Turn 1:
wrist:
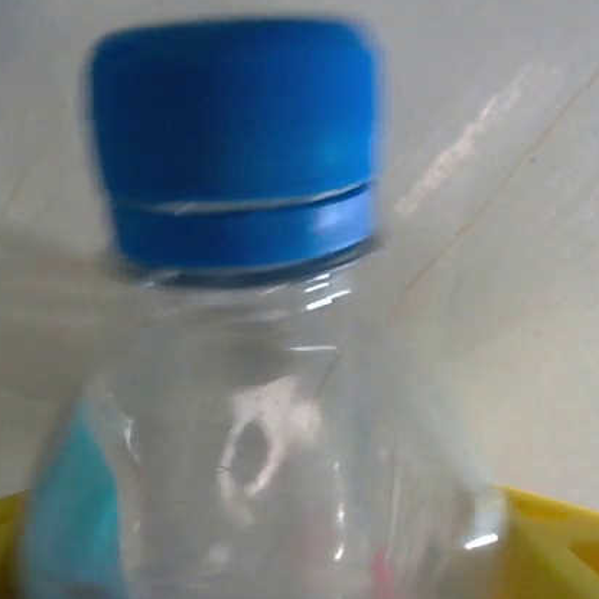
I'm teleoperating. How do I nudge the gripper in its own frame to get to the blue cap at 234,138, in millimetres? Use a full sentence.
Along the gripper's own axes, the blue cap at 234,138 is offset from the fingertips by 5 millimetres to the left, 59 millimetres up and 8 millimetres forward.
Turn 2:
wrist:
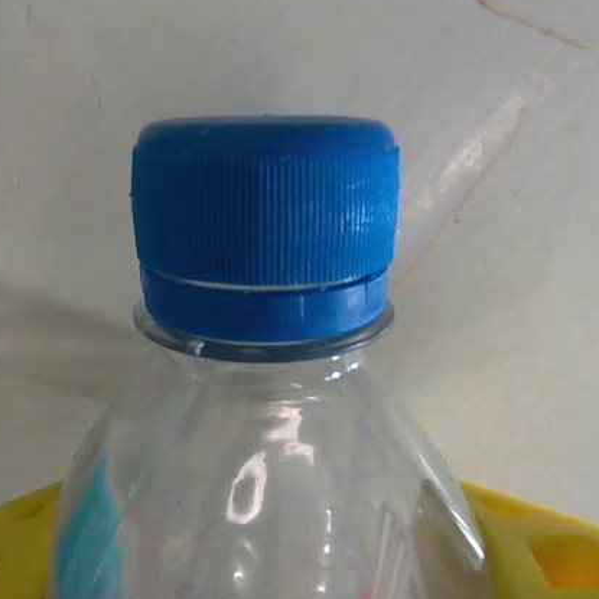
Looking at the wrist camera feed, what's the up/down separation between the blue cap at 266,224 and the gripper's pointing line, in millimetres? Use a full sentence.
The vertical component of the blue cap at 266,224's offset from the gripper axis, in the wrist image, is 52 millimetres up.
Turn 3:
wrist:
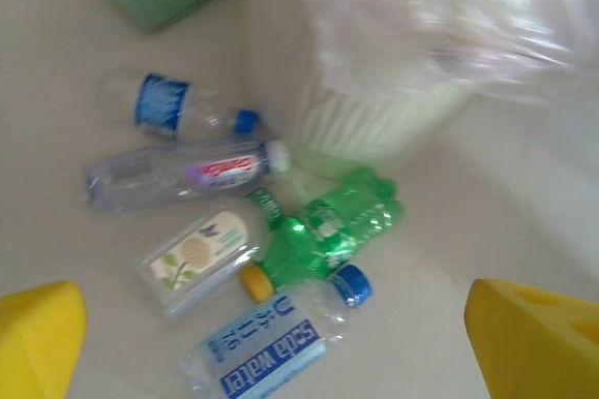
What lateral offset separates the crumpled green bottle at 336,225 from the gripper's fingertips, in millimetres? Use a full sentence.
With respect to the gripper tips, the lateral displacement of the crumpled green bottle at 336,225 is 52 millimetres to the right.
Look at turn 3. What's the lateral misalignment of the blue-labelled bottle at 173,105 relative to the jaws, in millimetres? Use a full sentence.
The lateral move that lines the hand up with the blue-labelled bottle at 173,105 is 92 millimetres to the left.
